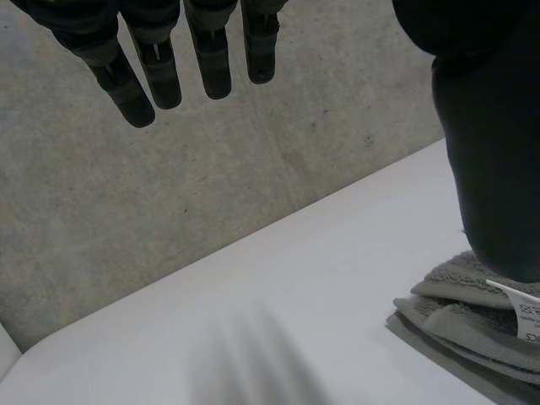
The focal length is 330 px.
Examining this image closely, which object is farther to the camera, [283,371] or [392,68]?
[392,68]

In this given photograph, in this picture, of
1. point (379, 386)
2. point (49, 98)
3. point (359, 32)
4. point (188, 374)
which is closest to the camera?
point (379, 386)

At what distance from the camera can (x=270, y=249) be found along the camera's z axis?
0.564m

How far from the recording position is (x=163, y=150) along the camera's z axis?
606 millimetres

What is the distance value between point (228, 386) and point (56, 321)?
453mm

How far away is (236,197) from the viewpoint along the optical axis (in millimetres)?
660

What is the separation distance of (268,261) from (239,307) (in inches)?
4.33

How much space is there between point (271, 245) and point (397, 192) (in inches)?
9.39

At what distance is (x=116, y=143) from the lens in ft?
1.904

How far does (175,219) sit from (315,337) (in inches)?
15.44

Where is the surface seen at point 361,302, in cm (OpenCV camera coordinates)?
(9.5, 10.2, 34.7)

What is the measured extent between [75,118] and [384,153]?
620 mm

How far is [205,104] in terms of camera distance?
2.021 ft

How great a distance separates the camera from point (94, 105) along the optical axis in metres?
0.563

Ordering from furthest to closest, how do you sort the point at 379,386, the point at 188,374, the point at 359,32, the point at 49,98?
the point at 359,32 → the point at 49,98 → the point at 188,374 → the point at 379,386

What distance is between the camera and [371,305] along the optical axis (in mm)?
338

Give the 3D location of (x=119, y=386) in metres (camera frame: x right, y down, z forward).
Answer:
(-0.167, 0.199, 0.362)

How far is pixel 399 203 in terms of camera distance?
1.736 feet

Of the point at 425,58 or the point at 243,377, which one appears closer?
the point at 243,377

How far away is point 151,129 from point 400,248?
0.460 m

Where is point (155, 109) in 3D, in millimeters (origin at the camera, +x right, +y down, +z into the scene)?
(-206, -172, 591)

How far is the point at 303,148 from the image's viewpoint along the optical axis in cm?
68.9

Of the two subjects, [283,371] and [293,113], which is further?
[293,113]
